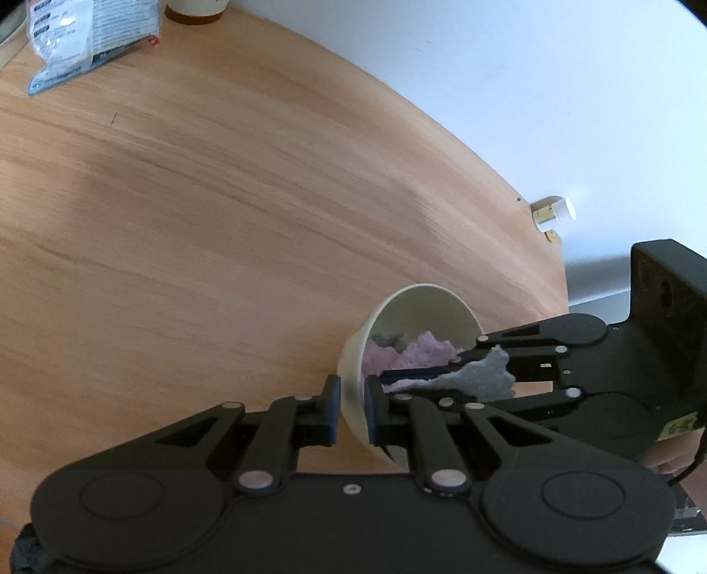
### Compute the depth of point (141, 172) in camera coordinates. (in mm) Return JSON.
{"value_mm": 179}

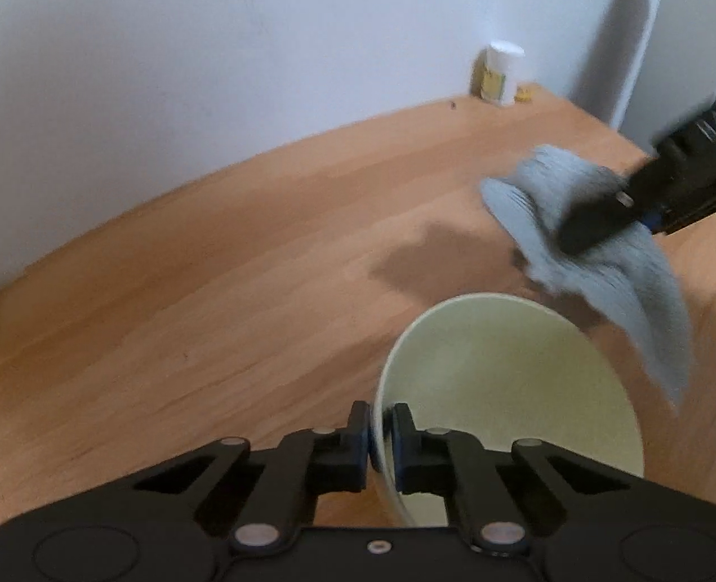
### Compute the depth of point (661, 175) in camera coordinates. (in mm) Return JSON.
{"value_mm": 140}

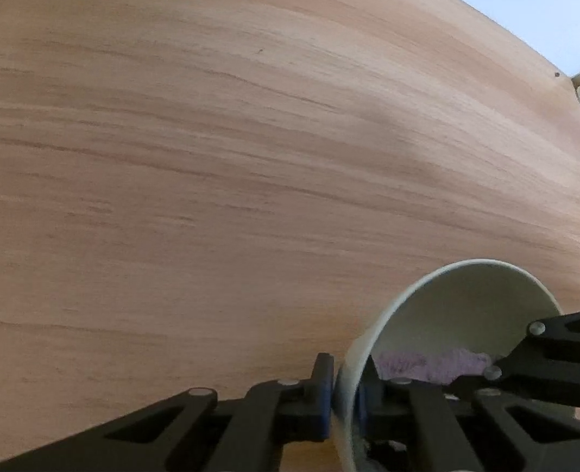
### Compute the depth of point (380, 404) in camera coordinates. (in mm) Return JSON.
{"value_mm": 96}

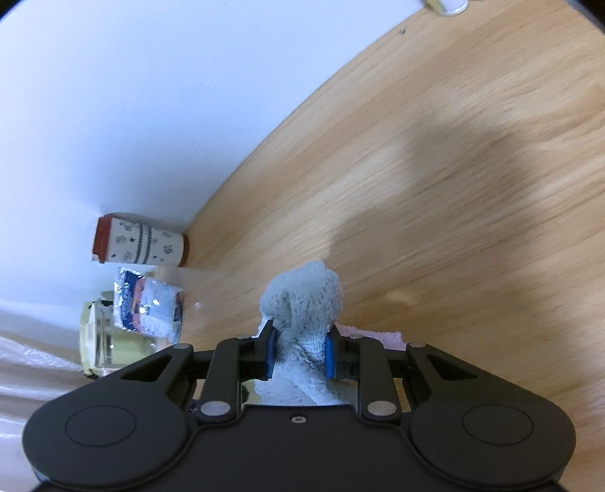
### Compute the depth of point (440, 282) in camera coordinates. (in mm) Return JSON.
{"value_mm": 197}

